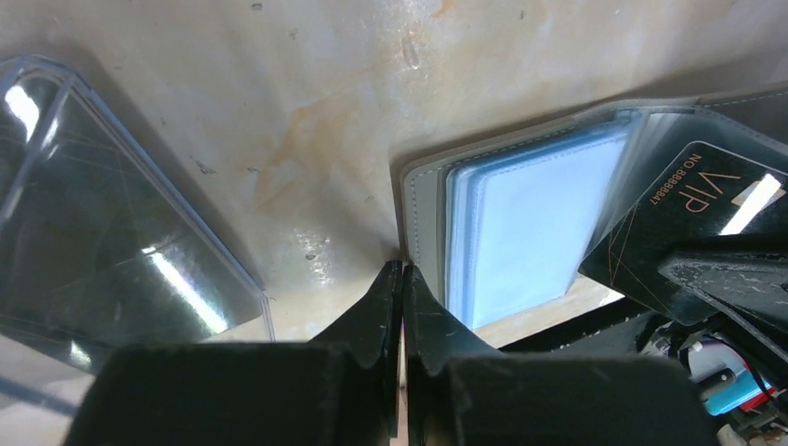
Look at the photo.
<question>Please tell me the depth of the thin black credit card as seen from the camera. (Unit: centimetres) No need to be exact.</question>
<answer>About 14 centimetres</answer>
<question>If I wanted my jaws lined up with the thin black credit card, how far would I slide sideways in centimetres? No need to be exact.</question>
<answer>Right 11 centimetres</answer>
